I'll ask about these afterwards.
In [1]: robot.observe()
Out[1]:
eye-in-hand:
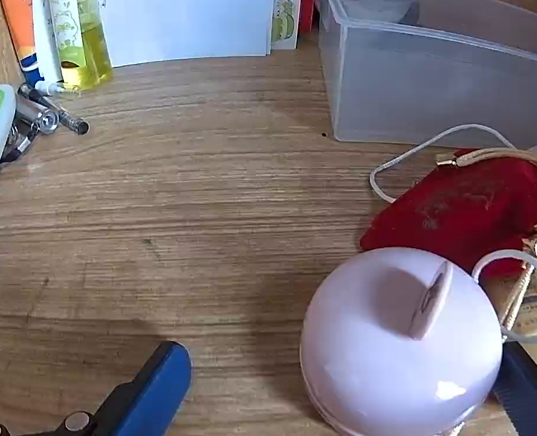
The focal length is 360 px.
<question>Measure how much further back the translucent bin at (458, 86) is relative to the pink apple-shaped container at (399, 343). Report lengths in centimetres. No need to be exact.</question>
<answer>I'd say 8cm.</answer>
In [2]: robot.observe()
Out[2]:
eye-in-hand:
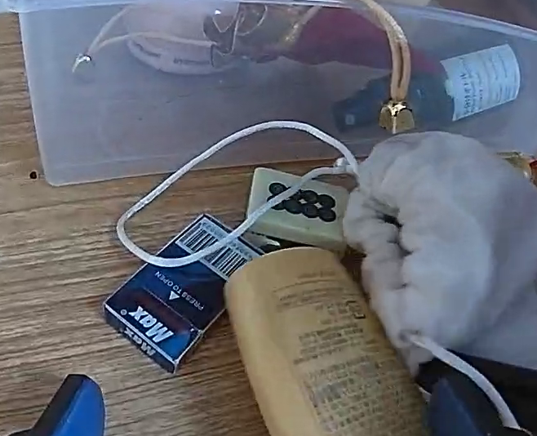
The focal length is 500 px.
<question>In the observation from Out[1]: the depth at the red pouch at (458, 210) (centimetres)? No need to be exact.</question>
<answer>Estimated at 12cm.</answer>
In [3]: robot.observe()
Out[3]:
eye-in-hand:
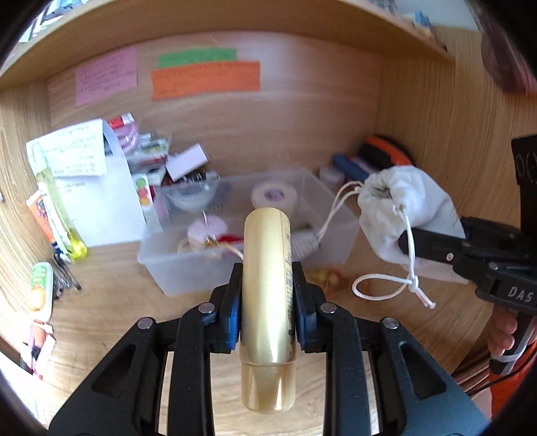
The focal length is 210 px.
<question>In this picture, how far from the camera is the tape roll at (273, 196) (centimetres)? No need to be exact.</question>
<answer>The tape roll at (273, 196) sits about 30cm away.</answer>
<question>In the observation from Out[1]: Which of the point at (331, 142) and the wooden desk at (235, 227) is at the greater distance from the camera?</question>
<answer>The point at (331, 142), by depth.</answer>
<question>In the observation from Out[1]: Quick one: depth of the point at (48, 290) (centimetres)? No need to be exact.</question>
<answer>The point at (48, 290) sits about 14cm away.</answer>
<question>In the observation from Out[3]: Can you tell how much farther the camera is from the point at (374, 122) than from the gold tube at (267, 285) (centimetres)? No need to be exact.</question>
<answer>Around 37cm deeper.</answer>
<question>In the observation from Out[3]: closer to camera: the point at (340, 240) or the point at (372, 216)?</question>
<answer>the point at (372, 216)</answer>
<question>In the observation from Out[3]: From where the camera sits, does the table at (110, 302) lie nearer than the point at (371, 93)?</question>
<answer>Yes</answer>
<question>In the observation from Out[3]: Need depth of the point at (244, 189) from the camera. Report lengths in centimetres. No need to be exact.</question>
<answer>Roughly 34cm from the viewpoint.</answer>
